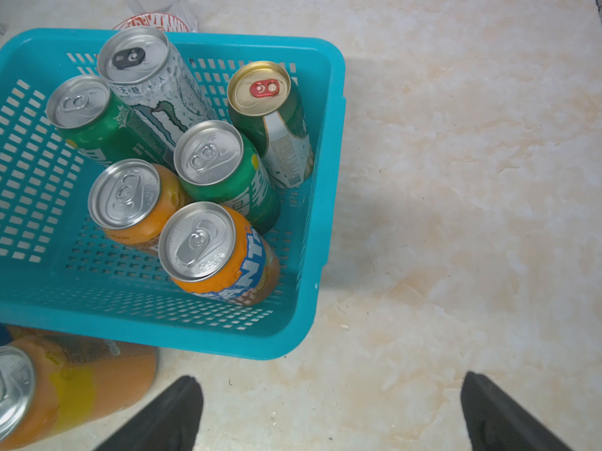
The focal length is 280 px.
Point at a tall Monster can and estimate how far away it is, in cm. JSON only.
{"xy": [145, 71], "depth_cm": 19.7}
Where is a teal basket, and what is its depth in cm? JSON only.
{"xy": [36, 269], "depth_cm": 29.1}
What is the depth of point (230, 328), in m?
0.19
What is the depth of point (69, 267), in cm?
30.8
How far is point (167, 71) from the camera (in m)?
0.20
